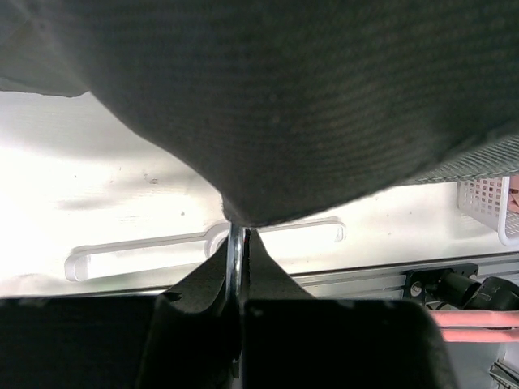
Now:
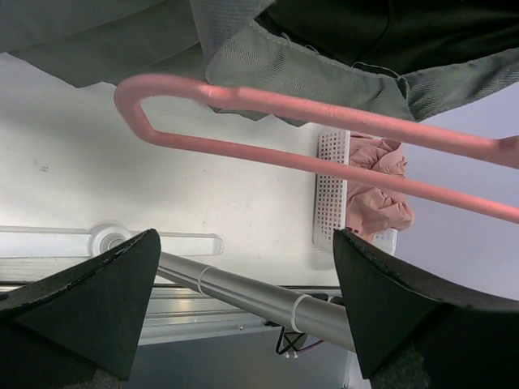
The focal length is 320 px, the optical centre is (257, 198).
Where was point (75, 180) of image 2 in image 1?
[183, 186]
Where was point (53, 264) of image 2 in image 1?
[178, 270]
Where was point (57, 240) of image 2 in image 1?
[178, 248]
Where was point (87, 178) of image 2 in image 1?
[195, 182]
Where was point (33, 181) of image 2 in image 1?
[147, 195]
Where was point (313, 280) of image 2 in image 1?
[458, 251]
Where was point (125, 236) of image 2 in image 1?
[239, 237]
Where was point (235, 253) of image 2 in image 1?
[360, 233]
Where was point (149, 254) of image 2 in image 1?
on the gripper
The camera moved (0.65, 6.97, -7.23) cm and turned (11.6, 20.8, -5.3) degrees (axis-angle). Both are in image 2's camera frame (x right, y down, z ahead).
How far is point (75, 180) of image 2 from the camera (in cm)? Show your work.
In image 1: (183, 186)
Lens distortion: small
With the camera's turn undone = (183, 186) rotated by (-11.6, -20.8, 5.3) degrees = (39, 241)
Shift in y = 241 - 180 = 61 px
Pixels from centre = 241 - 198 = 43 px
Depth = (focal length · move down - pixels from centre · move ahead) / shift = (320 · 6.97 - 43 · (-7.23)) / 61 = (2230.4 - (-310.89)) / 61 = 2541.29 / 61 = 41.7 cm
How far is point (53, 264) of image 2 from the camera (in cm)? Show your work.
In image 1: (178, 270)
Lens distortion: small
With the camera's turn undone = (178, 270) rotated by (-11.6, -20.8, 5.3) degrees = (10, 349)
Shift in y = 349 - 264 = 85 px
Pixels from centre = 349 - 198 = 151 px
Depth = (focal length · move down - pixels from centre · move ahead) / shift = (320 · 6.97 - 151 · (-7.23)) / 85 = (2230.4 - (-1091.73)) / 85 = 3322.13 / 85 = 39.1 cm
